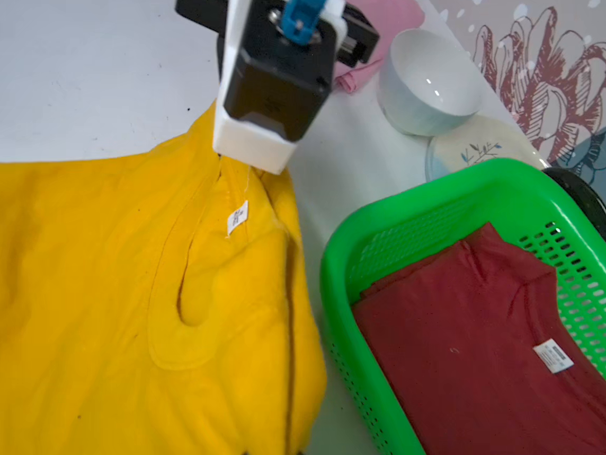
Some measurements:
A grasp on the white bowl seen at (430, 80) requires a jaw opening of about 11.8 cm.
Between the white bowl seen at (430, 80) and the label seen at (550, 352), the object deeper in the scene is the white bowl.
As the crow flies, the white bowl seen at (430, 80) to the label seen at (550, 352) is 30.9 cm.
